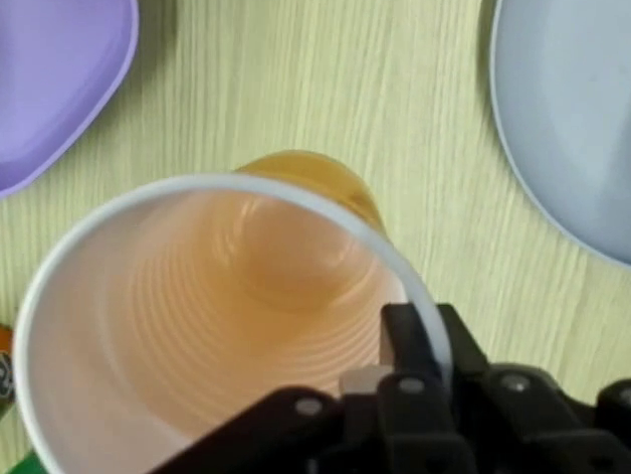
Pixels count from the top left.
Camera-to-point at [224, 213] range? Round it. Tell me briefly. It's roughly 0.24 m from the lens.
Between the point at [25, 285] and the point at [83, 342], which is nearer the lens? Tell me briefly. The point at [83, 342] is closer.
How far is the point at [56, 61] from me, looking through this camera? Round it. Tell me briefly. I'd estimate 0.42 m.
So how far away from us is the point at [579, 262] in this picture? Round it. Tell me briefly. The point at [579, 262] sits about 0.45 m away.
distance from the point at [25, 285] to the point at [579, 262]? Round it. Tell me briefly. ~0.34 m
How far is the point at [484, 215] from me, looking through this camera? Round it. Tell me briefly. Depth: 0.44 m.
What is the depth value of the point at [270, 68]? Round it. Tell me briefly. The point at [270, 68] sits about 0.42 m away.
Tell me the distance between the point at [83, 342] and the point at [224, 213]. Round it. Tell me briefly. Estimated: 0.08 m.
